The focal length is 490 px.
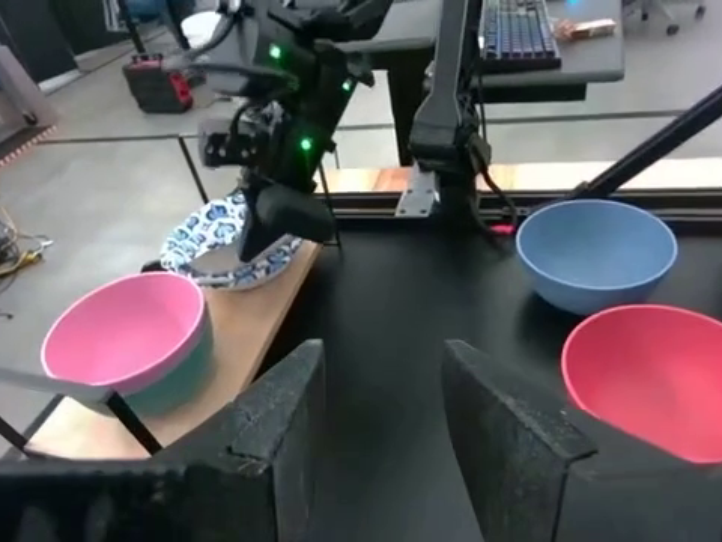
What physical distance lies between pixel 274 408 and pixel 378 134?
115.01 inches

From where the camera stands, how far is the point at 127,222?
2707mm

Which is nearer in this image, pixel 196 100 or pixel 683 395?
pixel 683 395

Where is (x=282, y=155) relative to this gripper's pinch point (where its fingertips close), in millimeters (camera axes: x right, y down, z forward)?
(-74, -120, 314)

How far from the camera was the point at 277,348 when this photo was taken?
1.882 feet

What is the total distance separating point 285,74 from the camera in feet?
1.23

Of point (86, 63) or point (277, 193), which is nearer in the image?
point (277, 193)

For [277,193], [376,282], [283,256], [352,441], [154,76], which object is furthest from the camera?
[154,76]

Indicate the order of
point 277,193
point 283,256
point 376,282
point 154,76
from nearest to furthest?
1. point 277,193
2. point 283,256
3. point 376,282
4. point 154,76

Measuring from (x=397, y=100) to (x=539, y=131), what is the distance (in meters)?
1.88

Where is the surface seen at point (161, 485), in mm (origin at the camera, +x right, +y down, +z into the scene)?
(-14, 16, 34)

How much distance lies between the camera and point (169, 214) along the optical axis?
269.6cm

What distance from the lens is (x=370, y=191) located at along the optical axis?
2.527 feet

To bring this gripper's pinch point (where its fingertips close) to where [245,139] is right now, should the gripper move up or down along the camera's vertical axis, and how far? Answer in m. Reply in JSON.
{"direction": "up", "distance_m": 0.132}

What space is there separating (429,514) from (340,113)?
0.35 meters

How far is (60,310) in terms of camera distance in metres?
2.17

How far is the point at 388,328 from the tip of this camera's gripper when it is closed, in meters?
0.46

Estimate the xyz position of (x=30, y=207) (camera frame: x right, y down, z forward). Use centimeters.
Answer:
(-218.4, -42.4, 310.7)

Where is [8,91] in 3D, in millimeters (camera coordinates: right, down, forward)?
(-3258, -1662, 4328)

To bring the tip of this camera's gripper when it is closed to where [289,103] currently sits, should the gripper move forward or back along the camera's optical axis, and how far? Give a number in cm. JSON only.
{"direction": "forward", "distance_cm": 29.9}

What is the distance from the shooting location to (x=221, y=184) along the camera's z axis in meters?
2.85

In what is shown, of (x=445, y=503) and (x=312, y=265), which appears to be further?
(x=312, y=265)

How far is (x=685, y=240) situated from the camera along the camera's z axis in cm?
60.1

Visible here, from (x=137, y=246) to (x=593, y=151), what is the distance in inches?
92.17

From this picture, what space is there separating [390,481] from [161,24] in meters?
5.07

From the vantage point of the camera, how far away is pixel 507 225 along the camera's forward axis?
67.1 centimetres

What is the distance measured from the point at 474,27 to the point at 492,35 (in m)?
0.51
